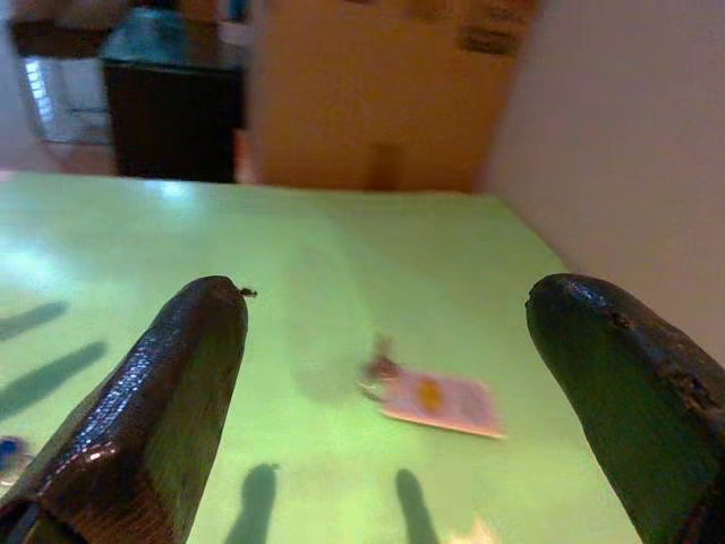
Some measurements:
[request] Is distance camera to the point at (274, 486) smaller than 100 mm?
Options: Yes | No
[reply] No
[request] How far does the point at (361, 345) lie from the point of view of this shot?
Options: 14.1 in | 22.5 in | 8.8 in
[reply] 14.1 in
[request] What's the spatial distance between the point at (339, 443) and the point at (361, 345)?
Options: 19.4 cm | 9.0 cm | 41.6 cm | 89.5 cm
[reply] 9.0 cm
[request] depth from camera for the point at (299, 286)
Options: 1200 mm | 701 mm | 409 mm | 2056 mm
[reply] 409 mm
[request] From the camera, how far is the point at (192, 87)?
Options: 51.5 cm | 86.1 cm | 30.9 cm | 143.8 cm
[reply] 86.1 cm
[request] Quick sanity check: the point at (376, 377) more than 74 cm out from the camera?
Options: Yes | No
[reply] No
